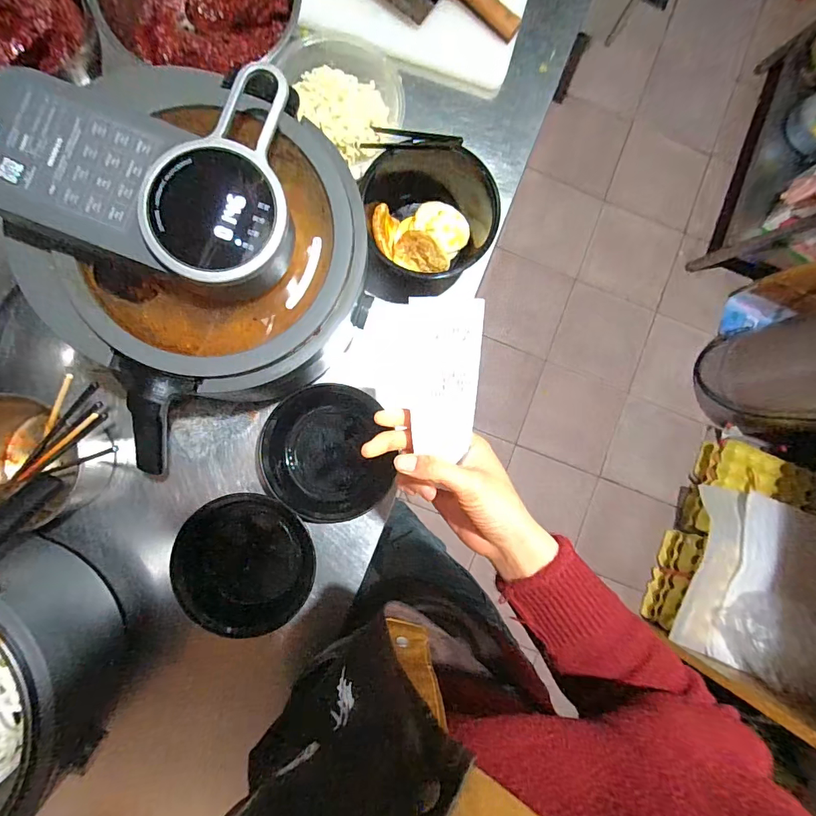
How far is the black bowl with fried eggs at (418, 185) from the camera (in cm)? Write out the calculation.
Edge pixels: (407, 142), (407, 301)
Physical size ~ 20.5 cm
Size in the image = 301 - 142 = 159 px
Focal length ~ 430 px
Depth = focal length * physical size / size in the image = 430 * 20.5 / 159 = 55.4 cm
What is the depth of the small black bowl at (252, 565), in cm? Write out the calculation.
Edge pixels: (169, 563), (316, 563)
Physical size ~ 18.6 cm
Size in the image = 316 - 169 = 147 px
Depth = focal length * physical size / size in the image = 430 * 18.6 / 147 = 54.4 cm
